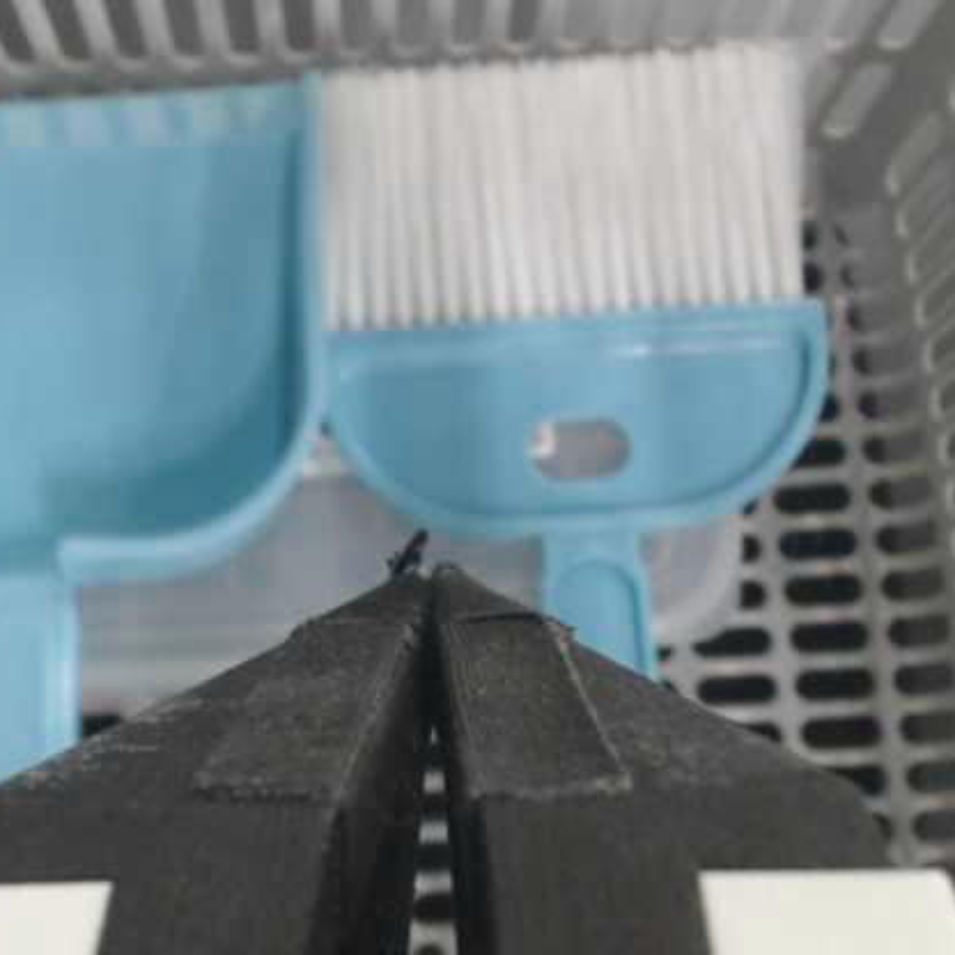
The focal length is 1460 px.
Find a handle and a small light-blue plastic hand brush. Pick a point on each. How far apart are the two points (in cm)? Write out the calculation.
Handle: at (19, 620), depth ≈ 32.1 cm
Small light-blue plastic hand brush: at (565, 262), depth ≈ 37.7 cm
Offset in the image plane ≈ 15.3 cm
Depth offset = 37.7 - 32.1 = 5.6 cm
Distance = sqrt(offset in the image plane^2 + depth offset^2) = sqrt(15.3^2 + 5.6^2) = 16.3 cm
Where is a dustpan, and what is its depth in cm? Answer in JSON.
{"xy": [35, 315], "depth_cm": 37.7}
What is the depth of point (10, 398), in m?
0.369
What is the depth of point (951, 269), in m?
0.426
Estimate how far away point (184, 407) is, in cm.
36.8
